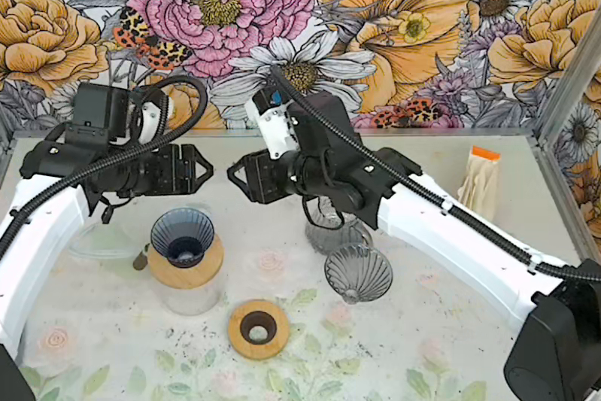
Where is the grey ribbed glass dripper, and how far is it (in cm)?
(359, 273), 97.6 cm
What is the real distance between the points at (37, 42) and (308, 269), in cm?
67.4
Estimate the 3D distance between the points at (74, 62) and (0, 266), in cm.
73.4
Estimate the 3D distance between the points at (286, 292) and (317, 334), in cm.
9.2
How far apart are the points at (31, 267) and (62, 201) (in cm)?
7.4
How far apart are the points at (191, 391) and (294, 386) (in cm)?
16.0
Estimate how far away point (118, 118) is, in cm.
66.9
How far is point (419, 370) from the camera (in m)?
0.906
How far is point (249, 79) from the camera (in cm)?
117.4
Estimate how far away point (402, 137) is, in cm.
127.5
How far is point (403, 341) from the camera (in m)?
0.937
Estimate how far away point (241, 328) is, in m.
0.928
